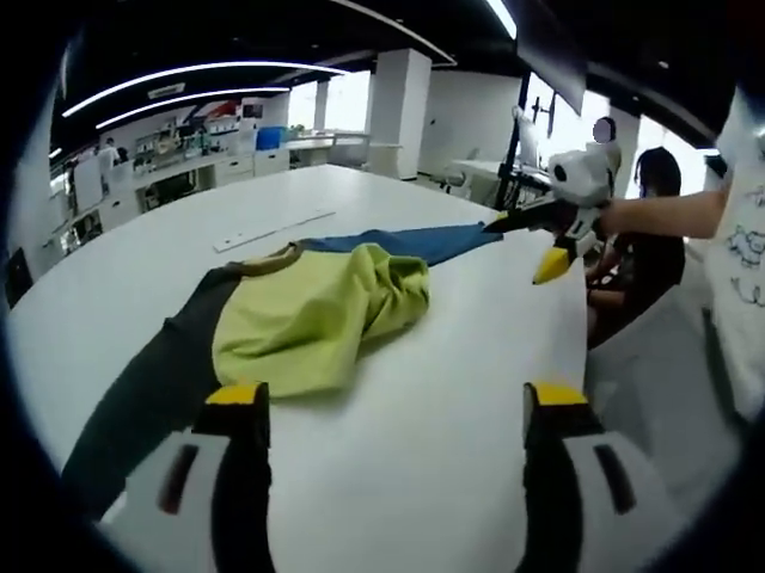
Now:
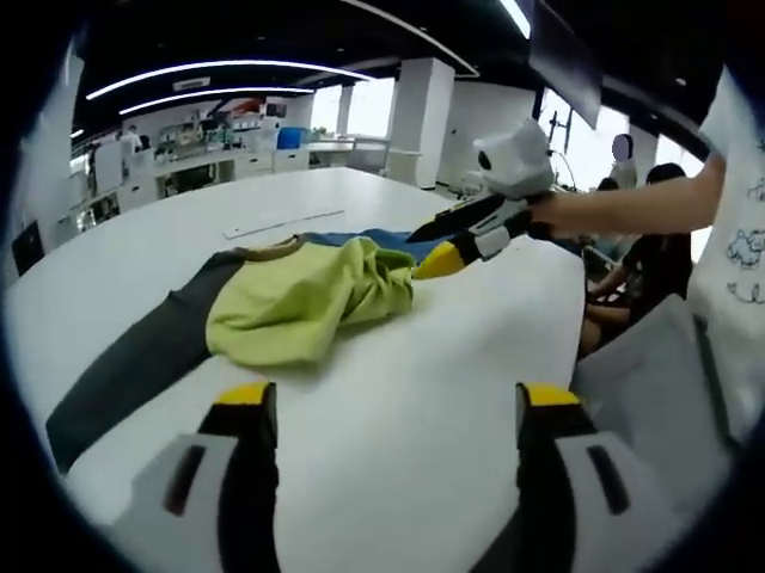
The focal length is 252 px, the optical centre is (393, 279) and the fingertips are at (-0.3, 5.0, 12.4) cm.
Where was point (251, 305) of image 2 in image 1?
[259, 327]
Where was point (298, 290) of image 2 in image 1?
[310, 308]
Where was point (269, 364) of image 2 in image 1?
[290, 394]
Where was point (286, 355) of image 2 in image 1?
[307, 381]
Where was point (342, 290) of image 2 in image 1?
[358, 305]
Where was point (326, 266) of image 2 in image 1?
[337, 279]
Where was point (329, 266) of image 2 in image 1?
[339, 279]
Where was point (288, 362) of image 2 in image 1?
[310, 389]
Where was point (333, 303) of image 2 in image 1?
[350, 320]
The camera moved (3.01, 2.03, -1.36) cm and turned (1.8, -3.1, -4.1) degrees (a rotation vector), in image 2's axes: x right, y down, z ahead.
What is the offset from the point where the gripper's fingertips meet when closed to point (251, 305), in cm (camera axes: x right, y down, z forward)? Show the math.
Same point in image 1: (259, 327)
Lens distortion: too large to triangulate
Depth ≈ 26.8 cm
Right of the camera ≈ -17.0 cm
Down from the camera ≈ 3.1 cm
Offset = (right, down, depth) - fingertips = (-17.0, 3.1, 26.8) - (-0.3, 5.0, 12.4) = (-16.7, -1.9, 14.4) cm
Would closing now pinch that exact spot? no
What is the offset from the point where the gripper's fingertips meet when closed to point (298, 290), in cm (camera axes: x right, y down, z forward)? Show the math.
Same point in image 1: (310, 308)
Lens distortion: too large to triangulate
Depth ≈ 25.3 cm
Right of the camera ≈ -10.0 cm
Down from the camera ≈ 1.2 cm
Offset = (right, down, depth) - fingertips = (-10.0, 1.2, 25.3) - (-0.3, 5.0, 12.4) = (-9.7, -3.8, 12.9) cm
Would closing now pinch that exact spot? no
